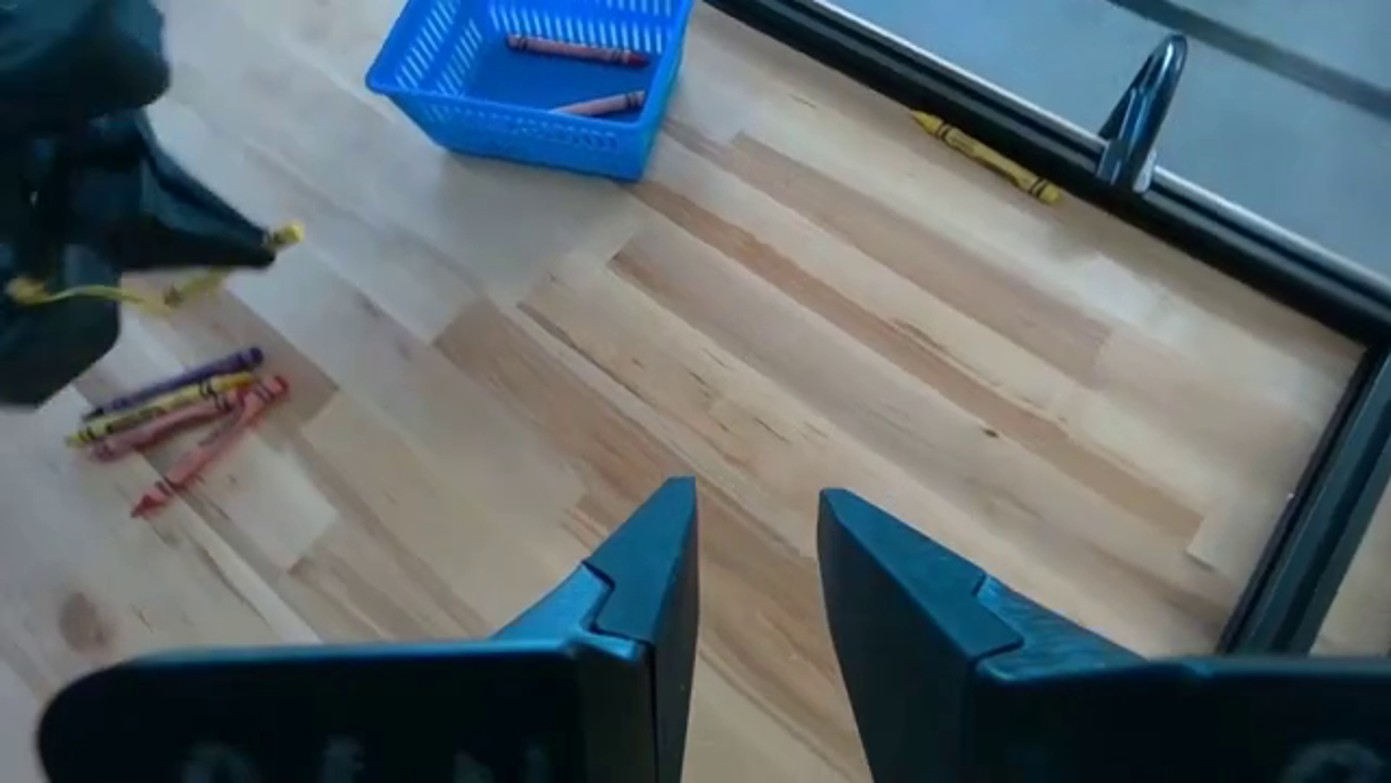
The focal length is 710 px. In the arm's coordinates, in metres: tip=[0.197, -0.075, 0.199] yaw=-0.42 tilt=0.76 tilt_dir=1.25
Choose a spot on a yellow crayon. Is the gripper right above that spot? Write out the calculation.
Yellow crayon: at (1026, 181)
Spot straight below the gripper: (780, 622)
Gap right in the picture ≈ 0.140 m
Gap up in the picture ≈ 0.226 m
Picture right, in the arm's axes = (cos(yaw), sin(yaw)) = (cos(-0.42), sin(-0.42)) = (0.913, -0.408)
Picture up, in the arm's axes = (-sin(yaw), cos(yaw)) = (0.408, 0.913)
Move = gap right × picture right + gap up × picture up = 0.140 × (0.913, -0.408) + 0.226 × (0.408, 0.913) = (0.220, 0.149) m
Goal = tip + move = (0.197, -0.075) + (0.220, 0.149) = (0.417, 0.074) m
Distance to move = √(0.220² + 0.149²) = 0.266 m
Lined up (within 0.02 m)? 0.266 ≥ 0.02, so no
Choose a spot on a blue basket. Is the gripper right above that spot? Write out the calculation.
Blue basket: at (470, 105)
Spot straight below the gripper: (780, 622)
Gap right in the picture ≈ -0.146 m
Gap up in the picture ≈ 0.243 m
Picture right, in the arm's axes = (cos(yaw), sin(yaw)) = (cos(-0.42), sin(-0.42)) = (0.913, -0.408)
Picture up, in the arm's axes = (-sin(yaw), cos(yaw)) = (0.408, 0.913)
Move = gap right × picture right + gap up × picture up = -0.146 × (0.913, -0.408) + 0.243 × (0.408, 0.913) = (-0.034, 0.281) m
Goal = tip + move = (0.197, -0.075) + (-0.034, 0.281) = (0.163, 0.206) m
Distance to move = √((-0.034)² + 0.281²) = 0.283 m
Lined up (within 0.02 m)? 0.283 ≥ 0.02, so no
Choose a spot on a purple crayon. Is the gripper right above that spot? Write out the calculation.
Purple crayon: at (244, 359)
Spot straight below the gripper: (780, 622)
Gap right in the picture ≈ -0.274 m
Gap up in the picture ≈ 0.130 m
Picture right, in the arm's axes = (cos(yaw), sin(yaw)) = (cos(-0.42), sin(-0.42)) = (0.913, -0.408)
Picture up, in the arm's axes = (-sin(yaw), cos(yaw)) = (0.408, 0.913)
Move = gap right × picture right + gap up × picture up = -0.274 × (0.913, -0.408) + 0.130 × (0.408, 0.913) = (-0.197, 0.230) m
Goal = tip + move = (0.197, -0.075) + (-0.197, 0.230) = (0.000, 0.155) m
Distance to move = √((-0.197)² + 0.230²) = 0.303 m
Lined up (within 0.02 m)? 0.303 ≥ 0.02, so no
